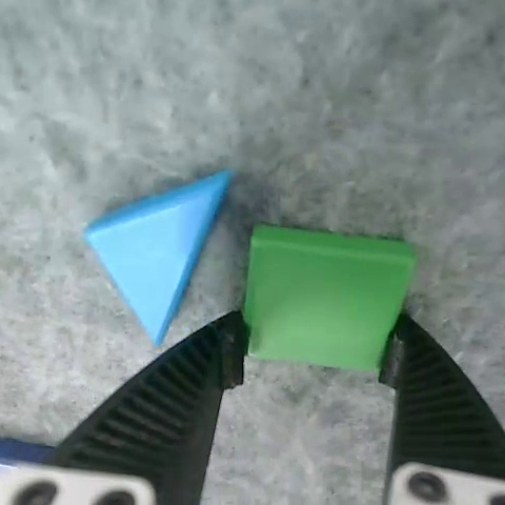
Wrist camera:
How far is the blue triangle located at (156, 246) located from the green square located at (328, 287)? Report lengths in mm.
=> 38 millimeters.
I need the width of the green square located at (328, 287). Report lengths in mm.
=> 35 millimeters.
